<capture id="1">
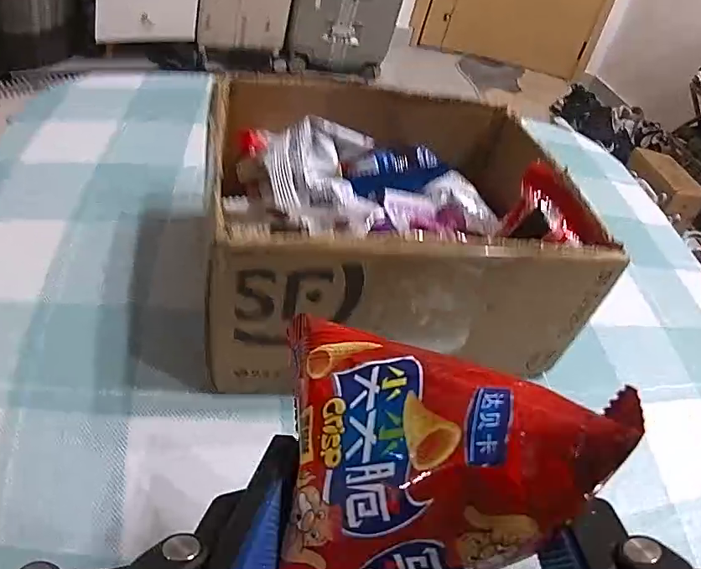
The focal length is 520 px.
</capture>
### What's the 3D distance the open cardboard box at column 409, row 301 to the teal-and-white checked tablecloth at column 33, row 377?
20.7 cm

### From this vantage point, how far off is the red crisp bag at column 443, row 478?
8.5 cm

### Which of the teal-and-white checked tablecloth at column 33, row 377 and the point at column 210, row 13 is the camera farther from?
the point at column 210, row 13

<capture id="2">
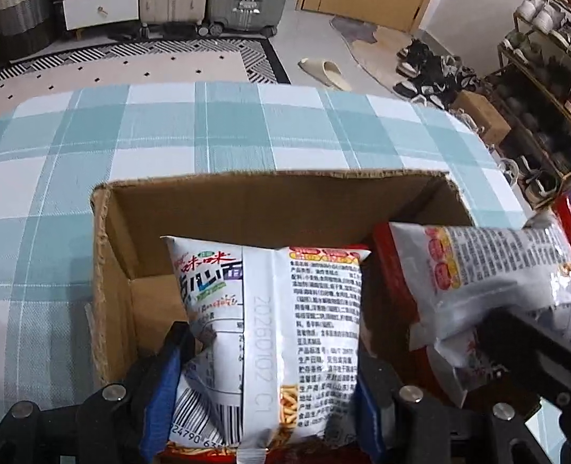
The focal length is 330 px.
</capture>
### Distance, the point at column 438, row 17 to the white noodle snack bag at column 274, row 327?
261.1 cm

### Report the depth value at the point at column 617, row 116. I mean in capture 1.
180.1 cm

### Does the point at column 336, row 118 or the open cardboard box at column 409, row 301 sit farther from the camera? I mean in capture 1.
the point at column 336, row 118

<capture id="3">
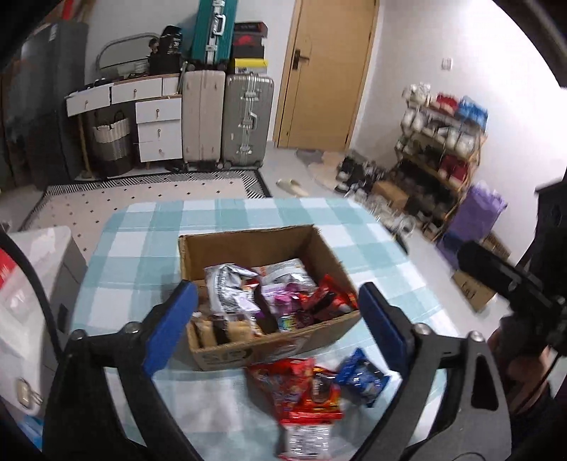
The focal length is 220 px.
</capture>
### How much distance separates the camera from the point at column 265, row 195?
140.2 cm

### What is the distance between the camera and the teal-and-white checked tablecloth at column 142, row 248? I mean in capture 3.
36.5 cm

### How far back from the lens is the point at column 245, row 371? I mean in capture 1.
24.5 cm

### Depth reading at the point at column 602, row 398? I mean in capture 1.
30.6 cm

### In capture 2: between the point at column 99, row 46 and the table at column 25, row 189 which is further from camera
the point at column 99, row 46

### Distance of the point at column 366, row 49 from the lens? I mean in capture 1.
160.0 cm

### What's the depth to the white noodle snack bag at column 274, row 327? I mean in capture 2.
8.8 cm

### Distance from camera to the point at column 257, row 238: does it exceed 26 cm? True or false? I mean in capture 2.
false

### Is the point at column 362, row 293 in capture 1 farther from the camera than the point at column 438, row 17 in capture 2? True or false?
false

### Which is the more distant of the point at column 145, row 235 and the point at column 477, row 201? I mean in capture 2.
the point at column 477, row 201

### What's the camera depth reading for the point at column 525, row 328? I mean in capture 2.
8.1 cm

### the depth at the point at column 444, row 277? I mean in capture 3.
106.6 cm

